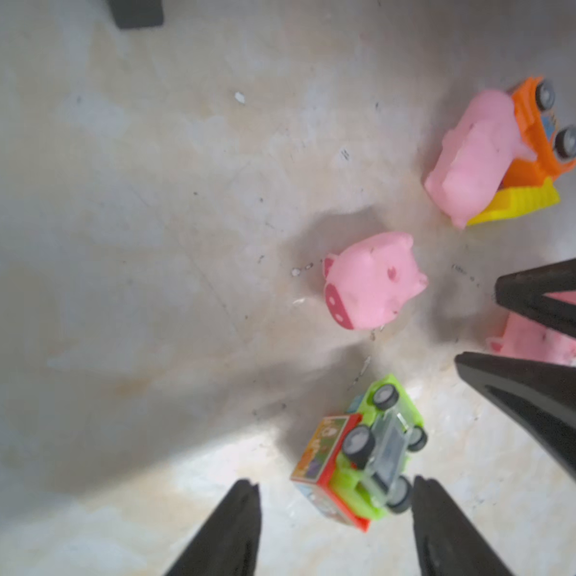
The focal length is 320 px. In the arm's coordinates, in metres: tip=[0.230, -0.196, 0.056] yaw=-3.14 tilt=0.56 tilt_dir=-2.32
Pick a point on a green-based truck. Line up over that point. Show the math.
Green-based truck: at (364, 454)
Going straight down, the gripper lands at: (282, 420)
Error right in the image ≈ 0.017 m
Error up in the image ≈ 0.002 m
Image right, in the arm's axes = (cos(yaw), sin(yaw)) = (cos(-3.14), sin(-3.14)) = (-1.000, -0.002)
Image up, in the arm's axes = (-sin(yaw), cos(yaw)) = (0.002, -1.000)
Move = error right × image right + error up × image up = 0.017 × (-1.000, -0.002) + 0.002 × (0.002, -1.000) = (-0.017, -0.002) m
New position = tip + move = (0.230, -0.196) + (-0.017, -0.002) = (0.213, -0.198) m
Length of the move = √((-0.017)² + (-0.002)²) = 0.017 m
Lined up before moving (within 0.02 m)? 0.017 < 0.02, so yes
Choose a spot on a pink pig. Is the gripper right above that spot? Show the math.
Pink pig: at (374, 281)
Going straight down, the gripper lands at: (282, 420)
Error right in the image ≈ 0.026 m
Error up in the image ≈ 0.055 m
Image right, in the arm's axes = (cos(yaw), sin(yaw)) = (cos(-3.14), sin(-3.14)) = (-1.000, -0.002)
Image up, in the arm's axes = (-sin(yaw), cos(yaw)) = (0.002, -1.000)
Move = error right × image right + error up × image up = 0.026 × (-1.000, -0.002) + 0.055 × (0.002, -1.000) = (-0.026, -0.055) m
New position = tip + move = (0.230, -0.196) + (-0.026, -0.055) = (0.204, -0.251) m
Length of the move = √((-0.026)² + (-0.055)²) = 0.061 m
Lined up (within 0.02 m)? 0.061 ≥ 0.02, so no
